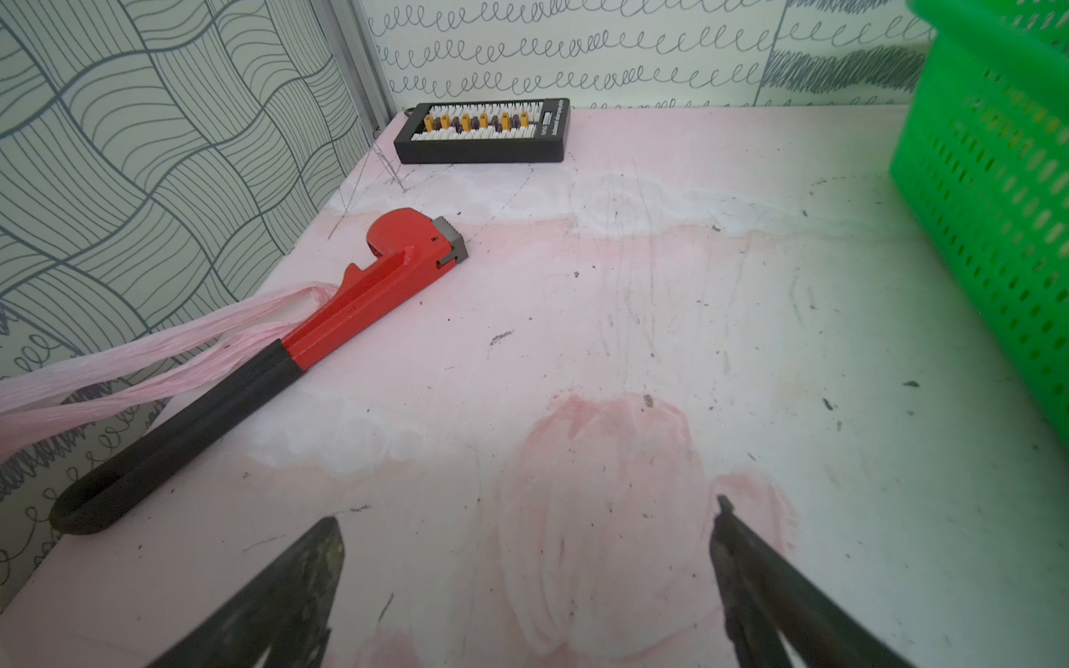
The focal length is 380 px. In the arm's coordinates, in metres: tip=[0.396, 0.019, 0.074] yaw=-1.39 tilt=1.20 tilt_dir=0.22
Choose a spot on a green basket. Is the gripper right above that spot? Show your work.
Green basket: pixel (952, 175)
Going straight down, the gripper lands at: (543, 582)
Offset right in the image ~ 0.216 m
Offset up in the image ~ 0.154 m
Image right, in the arm's axes = (cos(yaw), sin(yaw)) = (cos(-1.39), sin(-1.39)) = (0.180, -0.984)
Image up, in the arm's axes = (-sin(yaw), cos(yaw)) = (0.984, 0.180)
Move = offset right * image right + offset up * image up = 0.216 * (0.180, -0.984) + 0.154 * (0.984, 0.180) = (0.190, -0.185) m
New position = tip + move = (0.396, 0.019) + (0.190, -0.185) = (0.586, -0.166) m
Distance to move = sqrt(0.190**2 + (-0.185)**2) = 0.265 m
Lined up (within 0.02 m)? 0.265 >= 0.02, so no
